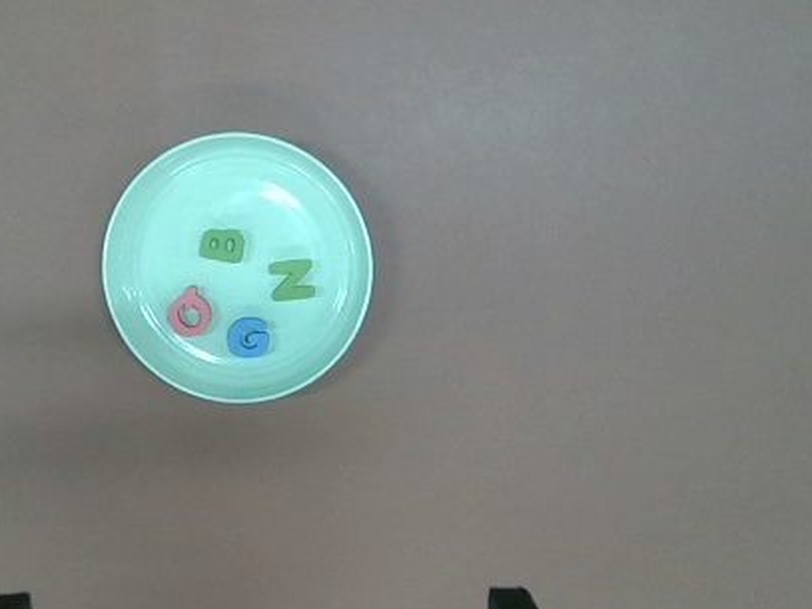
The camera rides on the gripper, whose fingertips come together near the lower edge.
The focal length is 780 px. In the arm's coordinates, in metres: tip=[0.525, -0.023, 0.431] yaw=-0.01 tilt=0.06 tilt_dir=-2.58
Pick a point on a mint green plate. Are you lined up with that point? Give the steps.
Mint green plate: pixel (238, 260)
Going straight down, the gripper lands at: (321, 317)
Offset right in the image ≈ -0.062 m
Offset up in the image ≈ 0.043 m
Image right, in the arm's axes = (cos(yaw), sin(yaw)) = (cos(-0.01), sin(-0.01)) = (1.000, -0.010)
Image up, in the arm's axes = (-sin(yaw), cos(yaw)) = (0.010, 1.000)
Move = offset right × image right + offset up × image up = -0.062 × (1.000, -0.010) + 0.043 × (0.010, 1.000) = (-0.062, 0.044) m
New position = tip + move = (0.525, -0.023) + (-0.062, 0.044) = (0.463, 0.021) m
Length of the move = √((-0.062)² + 0.044²) = 0.076 m
Lined up (within 0.02 m)? 0.076 ≥ 0.02, so no
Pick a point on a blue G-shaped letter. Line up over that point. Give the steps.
Blue G-shaped letter: pixel (248, 334)
Going straight down, the gripper lands at: (321, 317)
Offset right in the image ≈ -0.056 m
Offset up in the image ≈ -0.013 m
Image right, in the arm's axes = (cos(yaw), sin(yaw)) = (cos(-0.01), sin(-0.01)) = (1.000, -0.010)
Image up, in the arm's axes = (-sin(yaw), cos(yaw)) = (0.010, 1.000)
Move = offset right × image right + offset up × image up = -0.056 × (1.000, -0.010) + (-0.013) × (0.010, 1.000) = (-0.056, -0.012) m
New position = tip + move = (0.525, -0.023) + (-0.056, -0.012) = (0.469, -0.035) m
Length of the move = √((-0.056)² + (-0.012)²) = 0.057 m
Lined up already (within 0.02 m)? 0.057 ≥ 0.02, so no
